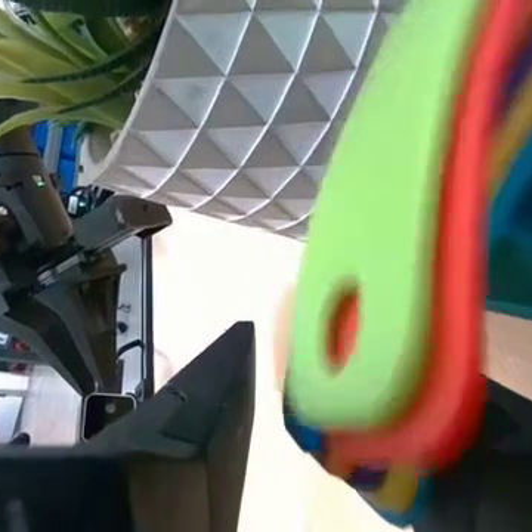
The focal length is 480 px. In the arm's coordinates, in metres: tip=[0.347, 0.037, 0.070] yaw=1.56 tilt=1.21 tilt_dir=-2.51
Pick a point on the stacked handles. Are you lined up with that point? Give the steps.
Stacked handles: pixel (370, 370)
Where the gripper would land if it went straight down: (523, 390)
Offset right in the picture ≈ 0.042 m, after correcting for the viewing angle (in raw pixels, the point is left of the landing spot)
Offset up in the picture ≈ -0.019 m, after correcting for the viewing angle (in raw pixels, the point is above the landing spot)
Picture right, in the arm's axes = (cos(yaw), sin(yaw)) = (cos(1.56), sin(1.56)) = (0.011, 1.000)
Picture up, in the arm's axes = (-sin(yaw), cos(yaw)) = (-1.000, 0.011)
Move = offset right × picture right + offset up × picture up = 0.042 × (0.011, 1.000) + (-0.019) × (-1.000, 0.011) = (0.019, 0.042) m
New position = tip + move = (0.347, 0.037) + (0.019, 0.042) = (0.366, 0.079) m
Distance to move = √(0.019² + 0.042²) = 0.046 m
Lined up (within 0.02 m)? 0.046 ≥ 0.02, so no
